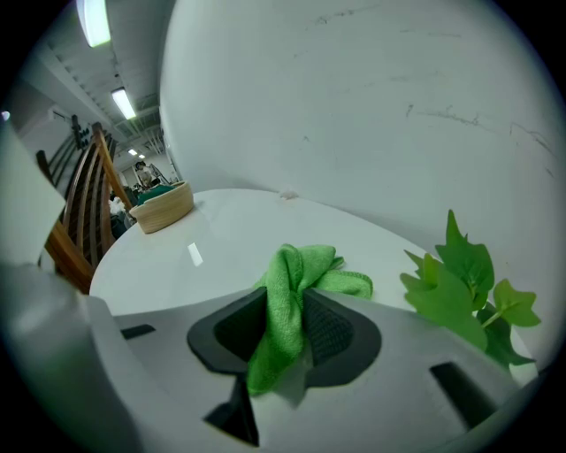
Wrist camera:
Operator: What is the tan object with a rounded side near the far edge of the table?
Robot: A woven basket
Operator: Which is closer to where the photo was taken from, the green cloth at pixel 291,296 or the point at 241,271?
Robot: green cloth at pixel 291,296
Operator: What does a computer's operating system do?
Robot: It manages the computer's hardware and lets other programs run on it.
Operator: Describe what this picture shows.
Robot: A gripper with black fingers holds a bunched-up green cloth over a white table, with green leaves to the right and a basket further back.
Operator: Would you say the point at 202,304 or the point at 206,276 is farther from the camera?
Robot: point at 206,276
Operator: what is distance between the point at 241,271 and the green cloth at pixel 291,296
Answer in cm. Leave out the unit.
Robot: 8.8
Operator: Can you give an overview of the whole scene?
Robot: This is a wide-angle view from a gripper working at a white table beside a scuffed white wall. The gripper has a green cloth between its black fingers, and there are green leaves on the right and a basket at the back left. Beyond the table are a wooden chair and a room with bright ceiling lights.
